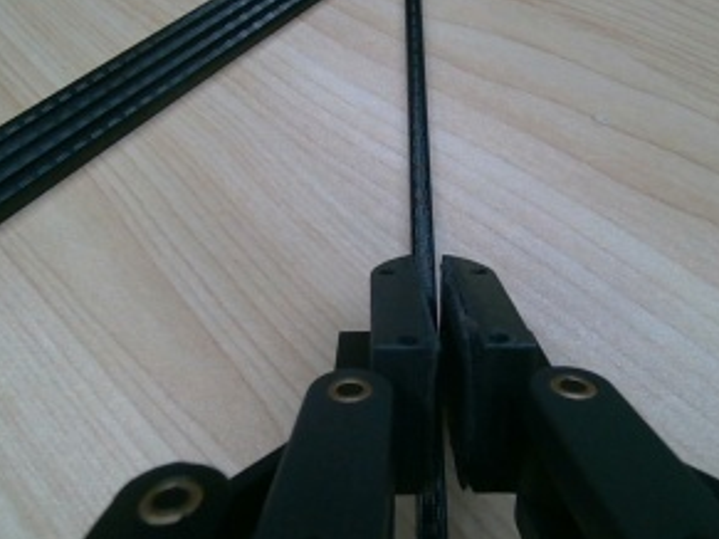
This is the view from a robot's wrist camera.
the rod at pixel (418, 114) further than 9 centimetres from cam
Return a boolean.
true
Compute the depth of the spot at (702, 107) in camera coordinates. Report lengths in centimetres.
14 centimetres
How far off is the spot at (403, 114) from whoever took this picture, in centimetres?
14 centimetres
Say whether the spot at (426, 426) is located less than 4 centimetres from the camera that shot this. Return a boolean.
false
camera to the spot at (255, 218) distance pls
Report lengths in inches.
5 inches
